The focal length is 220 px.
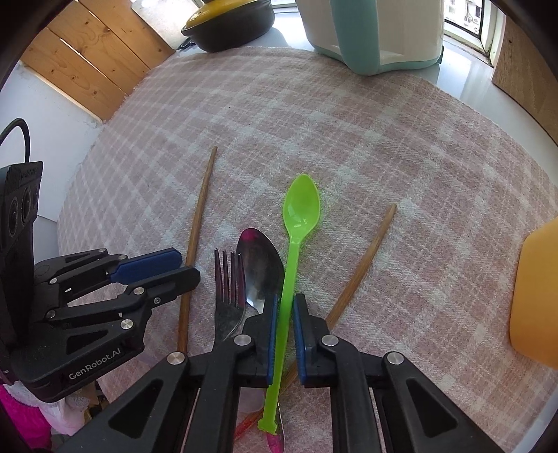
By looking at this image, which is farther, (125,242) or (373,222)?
(125,242)

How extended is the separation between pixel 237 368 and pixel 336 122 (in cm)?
17.3

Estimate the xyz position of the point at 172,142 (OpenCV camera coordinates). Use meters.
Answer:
(-0.124, -0.114, 0.204)

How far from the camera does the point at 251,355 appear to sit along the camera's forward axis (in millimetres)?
73

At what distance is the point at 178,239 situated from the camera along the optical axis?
0.167 m

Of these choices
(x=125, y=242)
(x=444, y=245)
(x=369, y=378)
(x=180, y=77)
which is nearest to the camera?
(x=369, y=378)

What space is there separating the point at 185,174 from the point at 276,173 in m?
0.094

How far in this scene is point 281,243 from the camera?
139 millimetres

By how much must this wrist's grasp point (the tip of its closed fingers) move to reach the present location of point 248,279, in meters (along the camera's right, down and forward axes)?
(-0.022, -0.012, 0.005)

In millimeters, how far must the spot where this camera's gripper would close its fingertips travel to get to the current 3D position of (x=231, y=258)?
44

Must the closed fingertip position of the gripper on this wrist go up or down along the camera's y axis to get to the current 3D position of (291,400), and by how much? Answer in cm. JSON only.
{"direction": "down", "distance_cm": 6.8}

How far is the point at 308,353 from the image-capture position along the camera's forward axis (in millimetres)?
73

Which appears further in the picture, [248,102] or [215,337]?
[248,102]

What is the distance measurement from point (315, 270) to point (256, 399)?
0.327ft

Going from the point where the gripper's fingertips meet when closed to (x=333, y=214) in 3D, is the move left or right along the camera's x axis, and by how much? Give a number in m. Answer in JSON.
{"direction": "right", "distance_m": 0.033}

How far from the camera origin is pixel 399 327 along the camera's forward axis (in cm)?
10.6

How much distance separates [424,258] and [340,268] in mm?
55

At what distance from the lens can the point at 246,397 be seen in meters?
0.121

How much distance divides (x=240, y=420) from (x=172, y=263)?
0.135 metres

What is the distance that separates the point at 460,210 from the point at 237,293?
0.535ft

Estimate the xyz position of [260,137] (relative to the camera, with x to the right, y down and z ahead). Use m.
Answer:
(-0.017, -0.088, 0.165)

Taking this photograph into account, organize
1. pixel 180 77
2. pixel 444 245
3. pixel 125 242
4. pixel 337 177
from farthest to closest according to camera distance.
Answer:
pixel 180 77
pixel 125 242
pixel 337 177
pixel 444 245

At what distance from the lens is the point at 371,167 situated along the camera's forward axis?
132mm

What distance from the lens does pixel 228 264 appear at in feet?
0.480

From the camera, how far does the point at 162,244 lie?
0.173 meters

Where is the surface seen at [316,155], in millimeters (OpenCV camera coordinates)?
(26, -63, 146)

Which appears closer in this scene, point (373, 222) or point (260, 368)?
point (260, 368)
